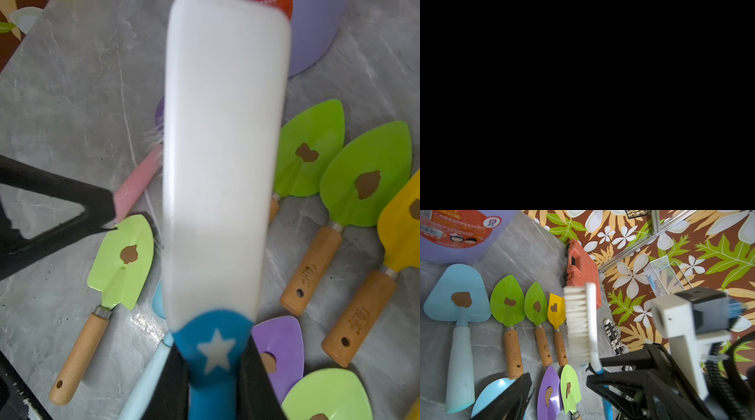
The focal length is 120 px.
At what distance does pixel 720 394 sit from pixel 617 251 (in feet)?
2.60

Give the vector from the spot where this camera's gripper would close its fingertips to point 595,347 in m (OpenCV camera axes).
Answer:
(0.008, -0.019, 0.022)

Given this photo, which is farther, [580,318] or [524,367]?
[524,367]

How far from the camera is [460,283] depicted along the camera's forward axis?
191 millimetres

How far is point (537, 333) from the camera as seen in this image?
0.27 meters

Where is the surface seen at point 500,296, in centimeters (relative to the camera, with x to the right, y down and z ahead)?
(-17.5, -3.3, 23.7)

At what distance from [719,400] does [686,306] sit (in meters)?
0.11

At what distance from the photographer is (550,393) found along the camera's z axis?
25.7cm

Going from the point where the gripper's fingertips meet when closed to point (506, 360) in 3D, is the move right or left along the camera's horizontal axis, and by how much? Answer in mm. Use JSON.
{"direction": "left", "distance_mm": 138}

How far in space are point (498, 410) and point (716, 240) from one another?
0.89 m

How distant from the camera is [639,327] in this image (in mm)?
705

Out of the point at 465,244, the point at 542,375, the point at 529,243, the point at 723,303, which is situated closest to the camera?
the point at 723,303

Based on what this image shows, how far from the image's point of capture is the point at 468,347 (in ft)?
0.56

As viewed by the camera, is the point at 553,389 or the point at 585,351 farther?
the point at 553,389

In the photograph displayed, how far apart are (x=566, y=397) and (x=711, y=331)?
296 mm

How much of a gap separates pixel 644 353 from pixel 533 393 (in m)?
0.22

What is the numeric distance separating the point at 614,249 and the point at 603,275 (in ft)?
0.62

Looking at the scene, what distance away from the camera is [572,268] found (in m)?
0.42

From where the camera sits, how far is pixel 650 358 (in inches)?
5.71

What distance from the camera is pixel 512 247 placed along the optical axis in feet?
1.02

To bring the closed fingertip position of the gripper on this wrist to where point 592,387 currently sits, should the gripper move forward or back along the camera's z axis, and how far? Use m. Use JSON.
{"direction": "forward", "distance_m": 0.050}

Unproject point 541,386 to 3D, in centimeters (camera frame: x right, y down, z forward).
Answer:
(-9.1, 13.6, 23.7)

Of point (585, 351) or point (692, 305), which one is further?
point (585, 351)

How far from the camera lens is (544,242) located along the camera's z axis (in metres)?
0.43

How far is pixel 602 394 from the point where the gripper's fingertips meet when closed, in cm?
6.6

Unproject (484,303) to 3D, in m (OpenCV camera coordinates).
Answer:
(-0.184, -0.018, 0.212)

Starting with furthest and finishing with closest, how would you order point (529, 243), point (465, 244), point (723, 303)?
point (529, 243) → point (465, 244) → point (723, 303)
